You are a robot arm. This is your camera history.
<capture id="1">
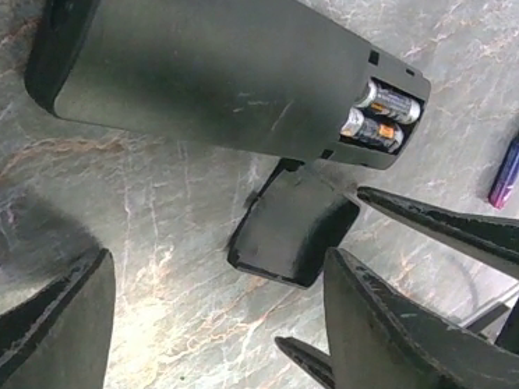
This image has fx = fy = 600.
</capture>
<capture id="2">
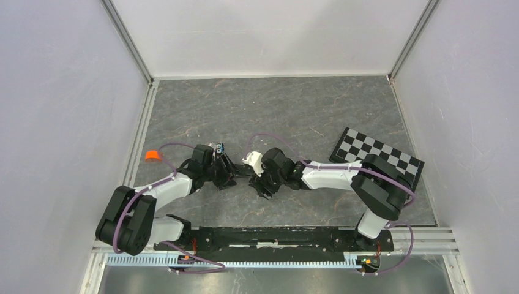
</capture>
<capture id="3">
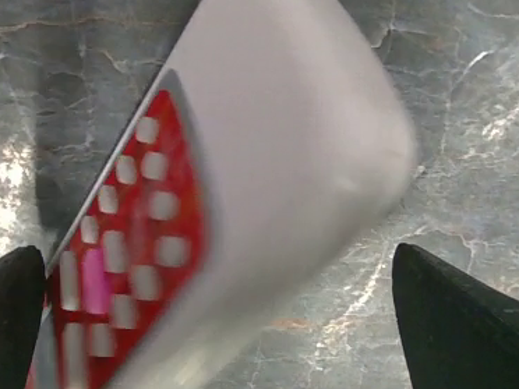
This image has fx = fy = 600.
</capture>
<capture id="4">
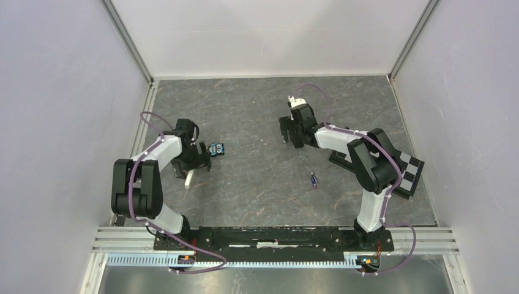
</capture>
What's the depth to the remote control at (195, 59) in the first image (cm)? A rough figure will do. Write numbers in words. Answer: twelve centimetres
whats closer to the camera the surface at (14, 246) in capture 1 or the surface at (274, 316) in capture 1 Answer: the surface at (14, 246) in capture 1
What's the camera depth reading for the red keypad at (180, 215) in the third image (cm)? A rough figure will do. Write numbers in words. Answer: eleven centimetres
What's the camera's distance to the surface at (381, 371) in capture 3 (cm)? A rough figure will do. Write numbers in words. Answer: twenty centimetres
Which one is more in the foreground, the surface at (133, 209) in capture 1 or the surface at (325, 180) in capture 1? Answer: the surface at (133, 209) in capture 1
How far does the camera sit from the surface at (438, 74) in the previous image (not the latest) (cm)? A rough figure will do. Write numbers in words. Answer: thirteen centimetres
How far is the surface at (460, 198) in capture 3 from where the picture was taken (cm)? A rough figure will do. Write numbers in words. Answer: fifteen centimetres
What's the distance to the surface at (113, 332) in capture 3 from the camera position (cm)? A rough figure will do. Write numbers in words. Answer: twelve centimetres
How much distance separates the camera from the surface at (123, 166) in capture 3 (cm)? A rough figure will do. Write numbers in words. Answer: twelve centimetres
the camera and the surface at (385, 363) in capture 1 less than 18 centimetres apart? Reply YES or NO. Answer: YES
